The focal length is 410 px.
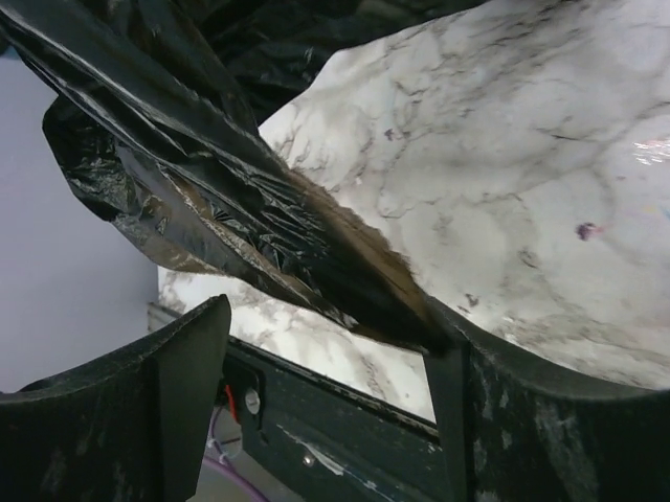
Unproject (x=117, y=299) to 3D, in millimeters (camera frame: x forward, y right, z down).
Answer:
(708, -383, 79)

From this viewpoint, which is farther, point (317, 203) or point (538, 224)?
point (538, 224)

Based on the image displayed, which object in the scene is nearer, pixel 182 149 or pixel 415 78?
pixel 182 149

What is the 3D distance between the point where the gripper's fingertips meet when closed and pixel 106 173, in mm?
103

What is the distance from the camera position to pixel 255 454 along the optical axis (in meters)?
0.48

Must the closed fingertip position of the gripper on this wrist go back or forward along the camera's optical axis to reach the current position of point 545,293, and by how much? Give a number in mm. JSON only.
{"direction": "forward", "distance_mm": 82}

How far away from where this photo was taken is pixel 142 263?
28.74 inches

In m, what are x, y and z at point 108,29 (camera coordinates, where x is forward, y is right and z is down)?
(0.102, -0.058, -0.057)

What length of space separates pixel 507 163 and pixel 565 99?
4.4cm

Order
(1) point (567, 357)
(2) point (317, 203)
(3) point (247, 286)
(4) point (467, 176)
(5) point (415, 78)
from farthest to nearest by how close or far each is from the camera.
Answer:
(3) point (247, 286) → (5) point (415, 78) → (4) point (467, 176) → (1) point (567, 357) → (2) point (317, 203)

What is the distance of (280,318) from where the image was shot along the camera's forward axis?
1.416 feet

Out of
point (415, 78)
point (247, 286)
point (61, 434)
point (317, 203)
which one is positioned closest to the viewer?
point (61, 434)

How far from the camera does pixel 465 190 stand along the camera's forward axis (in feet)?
0.87

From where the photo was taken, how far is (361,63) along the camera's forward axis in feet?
1.06

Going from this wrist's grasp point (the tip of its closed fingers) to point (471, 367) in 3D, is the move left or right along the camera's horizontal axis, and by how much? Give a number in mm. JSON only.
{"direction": "right", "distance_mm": 36}

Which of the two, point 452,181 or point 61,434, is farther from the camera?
point 452,181

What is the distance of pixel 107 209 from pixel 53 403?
5.19 inches

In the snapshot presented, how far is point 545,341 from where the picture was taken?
23.2 centimetres

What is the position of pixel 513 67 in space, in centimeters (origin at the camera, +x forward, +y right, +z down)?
(23.7, 10.2, -10.9)

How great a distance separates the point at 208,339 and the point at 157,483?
0.04m

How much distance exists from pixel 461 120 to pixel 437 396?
197mm

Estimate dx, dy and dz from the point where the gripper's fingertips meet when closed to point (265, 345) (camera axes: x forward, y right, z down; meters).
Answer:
(0.307, -0.075, 0.082)

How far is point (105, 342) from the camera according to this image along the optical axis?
0.70 meters

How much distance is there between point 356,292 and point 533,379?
0.05 meters

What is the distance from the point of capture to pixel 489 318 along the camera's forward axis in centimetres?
25.7

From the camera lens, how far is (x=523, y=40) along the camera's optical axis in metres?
0.23
